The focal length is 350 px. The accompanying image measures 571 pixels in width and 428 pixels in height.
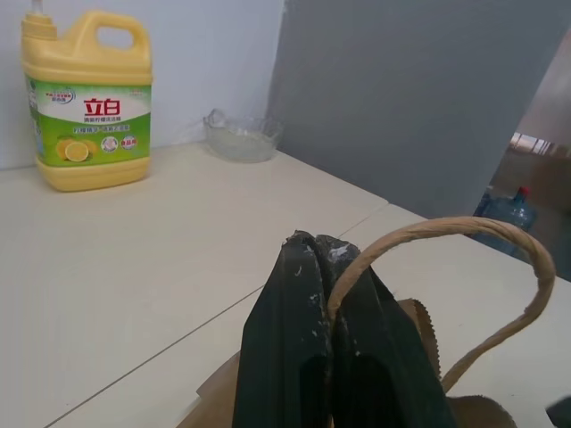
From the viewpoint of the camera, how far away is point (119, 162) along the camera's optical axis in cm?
48.8

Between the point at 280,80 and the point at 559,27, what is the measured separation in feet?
1.78

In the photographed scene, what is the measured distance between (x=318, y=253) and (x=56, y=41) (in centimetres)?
45.7

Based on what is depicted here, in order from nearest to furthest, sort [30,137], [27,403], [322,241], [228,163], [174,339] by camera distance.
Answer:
1. [322,241]
2. [27,403]
3. [174,339]
4. [30,137]
5. [228,163]

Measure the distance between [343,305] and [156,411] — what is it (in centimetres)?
23.8

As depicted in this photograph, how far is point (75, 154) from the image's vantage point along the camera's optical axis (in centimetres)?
44.2

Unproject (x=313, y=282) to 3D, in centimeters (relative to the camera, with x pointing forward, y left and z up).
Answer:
(6.9, -0.6, -1.3)

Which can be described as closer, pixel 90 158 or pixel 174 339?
pixel 174 339

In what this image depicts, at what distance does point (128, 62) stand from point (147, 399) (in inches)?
15.47

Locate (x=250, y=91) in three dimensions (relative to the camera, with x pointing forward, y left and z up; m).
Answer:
(0.818, 0.081, 0.291)

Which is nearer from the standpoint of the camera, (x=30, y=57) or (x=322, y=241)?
(x=322, y=241)

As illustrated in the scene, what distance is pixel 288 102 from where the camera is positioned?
85.4 cm

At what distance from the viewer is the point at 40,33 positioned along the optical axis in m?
0.38

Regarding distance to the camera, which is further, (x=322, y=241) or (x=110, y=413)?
(x=110, y=413)

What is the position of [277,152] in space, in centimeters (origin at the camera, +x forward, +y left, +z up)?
(80.5, 1.8, 14.4)

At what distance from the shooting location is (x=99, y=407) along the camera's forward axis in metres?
0.24

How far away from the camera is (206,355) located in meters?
0.29

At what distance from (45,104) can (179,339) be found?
1.042 feet

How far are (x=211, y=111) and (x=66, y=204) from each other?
0.39m

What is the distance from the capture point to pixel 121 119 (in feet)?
1.52

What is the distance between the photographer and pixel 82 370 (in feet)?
0.84

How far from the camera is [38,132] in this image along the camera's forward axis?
421 millimetres

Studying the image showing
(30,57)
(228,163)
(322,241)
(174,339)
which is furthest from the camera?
(228,163)
